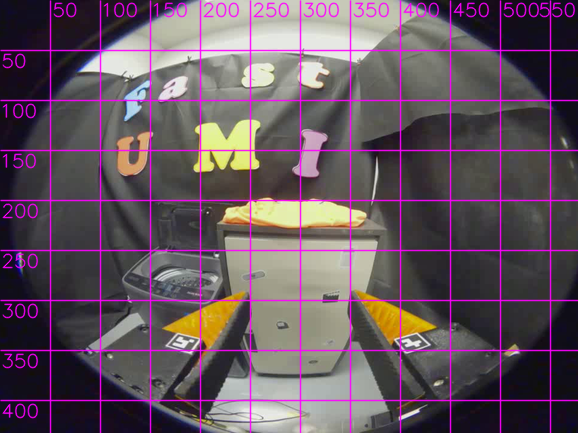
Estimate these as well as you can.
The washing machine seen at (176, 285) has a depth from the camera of 475 millimeters.
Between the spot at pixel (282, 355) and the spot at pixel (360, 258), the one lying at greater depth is the spot at pixel (282, 355).
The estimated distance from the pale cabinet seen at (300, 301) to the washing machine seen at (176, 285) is 370 millimeters.
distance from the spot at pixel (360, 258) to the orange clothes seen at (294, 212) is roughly 215 millimeters
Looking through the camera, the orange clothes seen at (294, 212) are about 506 millimeters away.
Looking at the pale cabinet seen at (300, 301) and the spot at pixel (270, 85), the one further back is the spot at pixel (270, 85).
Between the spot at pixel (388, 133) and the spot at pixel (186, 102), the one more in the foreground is the spot at pixel (388, 133).
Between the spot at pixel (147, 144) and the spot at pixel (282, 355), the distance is 1410 millimeters.
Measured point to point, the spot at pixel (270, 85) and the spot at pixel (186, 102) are 517 millimeters apart.
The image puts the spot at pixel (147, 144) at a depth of 873 millimeters.
